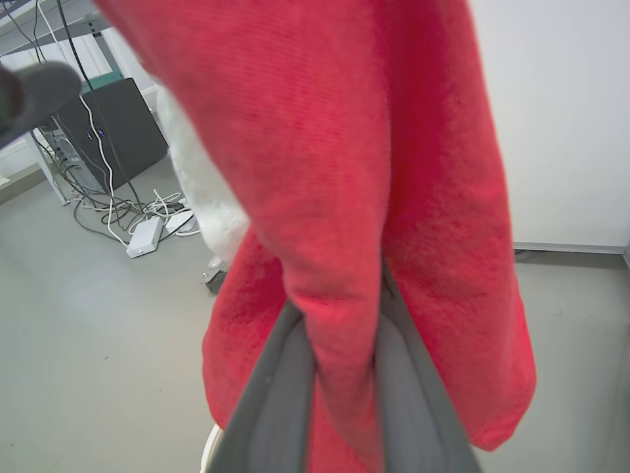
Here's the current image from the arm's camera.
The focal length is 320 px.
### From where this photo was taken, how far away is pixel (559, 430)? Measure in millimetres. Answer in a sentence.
It's 439mm away.

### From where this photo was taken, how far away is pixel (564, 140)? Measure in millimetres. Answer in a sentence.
It's 496mm away.

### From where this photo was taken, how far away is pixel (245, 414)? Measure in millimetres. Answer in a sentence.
It's 56mm away.

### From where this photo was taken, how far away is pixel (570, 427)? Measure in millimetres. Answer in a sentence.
It's 437mm away.

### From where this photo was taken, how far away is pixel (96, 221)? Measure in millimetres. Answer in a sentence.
It's 1497mm away.

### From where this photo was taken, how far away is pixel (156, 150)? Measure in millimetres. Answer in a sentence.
It's 2072mm away.

